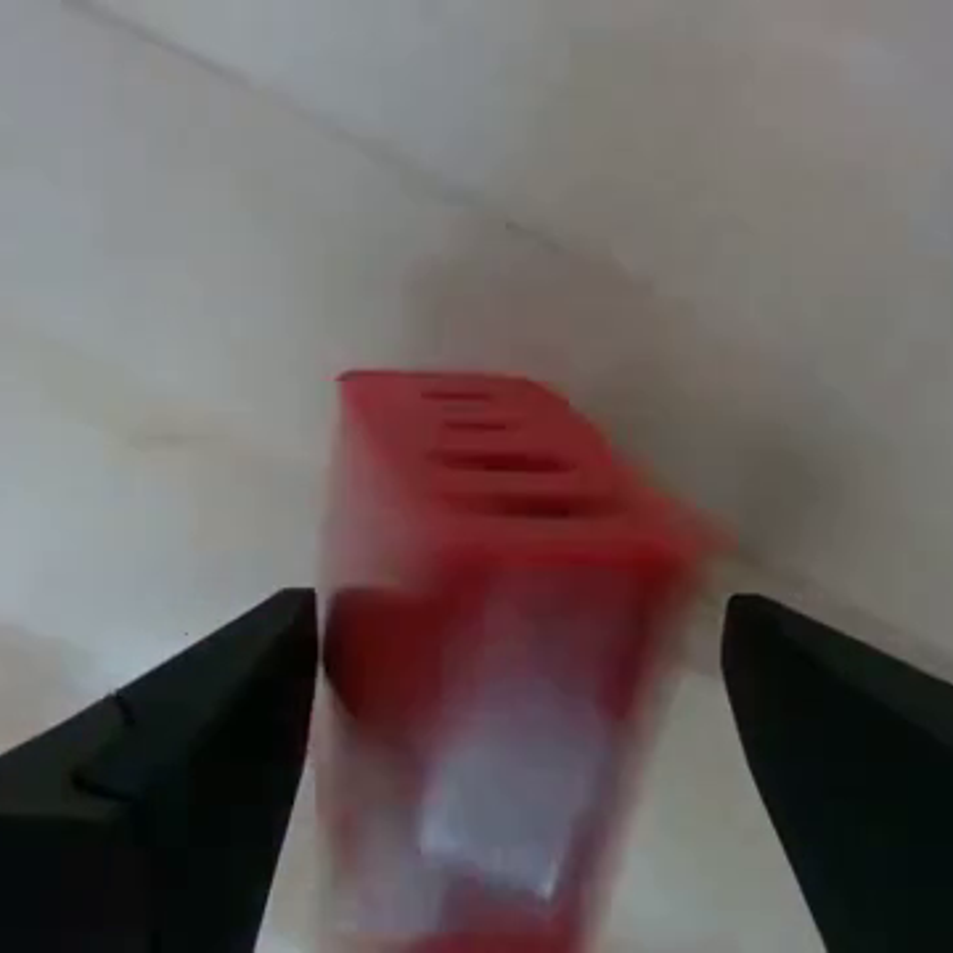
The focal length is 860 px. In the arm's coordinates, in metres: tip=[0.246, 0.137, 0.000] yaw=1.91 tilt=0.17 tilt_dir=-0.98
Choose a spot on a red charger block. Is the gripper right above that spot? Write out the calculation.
Red charger block: at (514, 557)
Spot straight below the gripper: (523, 628)
Error right in the image ≈ 0.000 m
Error up in the image ≈ 0.025 m
Image right, in the arm's axes = (cos(yaw), sin(yaw)) = (cos(1.91), sin(1.91)) = (-0.333, 0.943)
Image up, in the arm's axes = (-sin(yaw), cos(yaw)) = (-0.943, -0.333)
Move = error right × image right + error up × image up = 0.000 × (-0.333, 0.943) + 0.025 × (-0.943, -0.333) = (-0.024, -0.008) m
Goal = tip + move = (0.246, 0.137) + (-0.024, -0.008) = (0.222, 0.129) m
Distance to move = √((-0.024)² + (-0.008)²) = 0.025 m
Lined up (within 0.02 m)? 0.025 ≥ 0.02, so no
